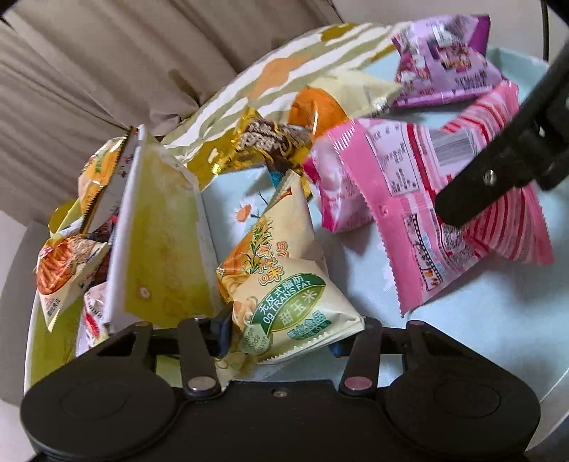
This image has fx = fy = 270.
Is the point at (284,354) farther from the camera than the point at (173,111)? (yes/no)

No.

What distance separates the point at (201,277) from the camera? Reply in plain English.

Roughly 7.7 inches from the viewpoint.

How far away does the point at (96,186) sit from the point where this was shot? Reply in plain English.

Roughly 8.2 inches.

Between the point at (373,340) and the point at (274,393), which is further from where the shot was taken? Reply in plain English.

Farther: the point at (373,340)

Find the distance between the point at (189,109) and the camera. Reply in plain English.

It's roughly 44.0 inches from the lens.

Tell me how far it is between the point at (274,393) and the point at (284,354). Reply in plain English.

It comes to 1.9 inches.

